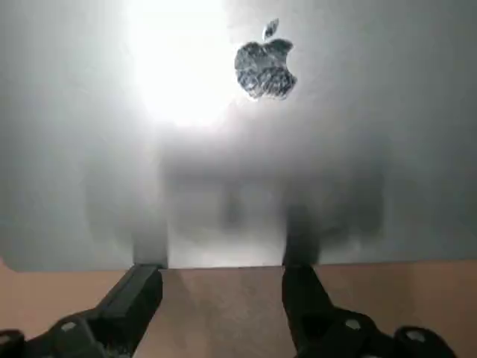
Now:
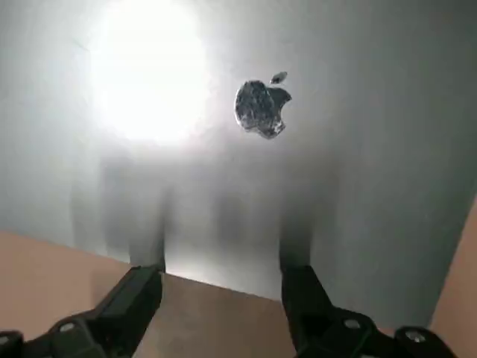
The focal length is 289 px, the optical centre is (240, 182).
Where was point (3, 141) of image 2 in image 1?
out of view
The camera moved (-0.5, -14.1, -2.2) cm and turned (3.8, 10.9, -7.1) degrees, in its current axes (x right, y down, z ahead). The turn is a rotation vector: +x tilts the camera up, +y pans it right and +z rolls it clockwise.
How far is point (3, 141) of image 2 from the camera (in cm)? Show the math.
Match in image 1: out of view, so can't triangulate
Depth ≈ 14.5 cm
